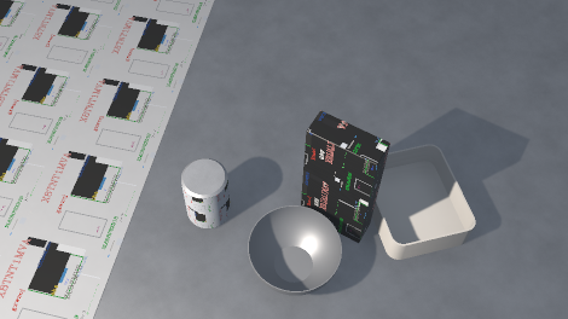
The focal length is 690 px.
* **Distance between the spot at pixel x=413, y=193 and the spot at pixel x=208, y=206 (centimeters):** 35.8 cm
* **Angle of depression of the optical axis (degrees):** 58°
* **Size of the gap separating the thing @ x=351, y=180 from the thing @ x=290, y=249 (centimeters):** 1.5 cm
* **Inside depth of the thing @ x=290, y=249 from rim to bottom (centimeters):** 6.2 cm
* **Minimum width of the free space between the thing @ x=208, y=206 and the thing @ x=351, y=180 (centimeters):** 11.8 cm
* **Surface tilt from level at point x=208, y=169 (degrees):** 0°
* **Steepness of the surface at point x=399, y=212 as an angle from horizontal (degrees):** 0°
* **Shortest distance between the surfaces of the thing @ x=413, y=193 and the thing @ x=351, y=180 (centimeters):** 0.8 cm
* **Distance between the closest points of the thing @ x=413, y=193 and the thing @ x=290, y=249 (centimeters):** 8.0 cm
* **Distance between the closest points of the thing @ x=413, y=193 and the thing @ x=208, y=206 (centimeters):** 22.7 cm
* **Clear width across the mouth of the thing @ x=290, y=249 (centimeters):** 14.1 cm
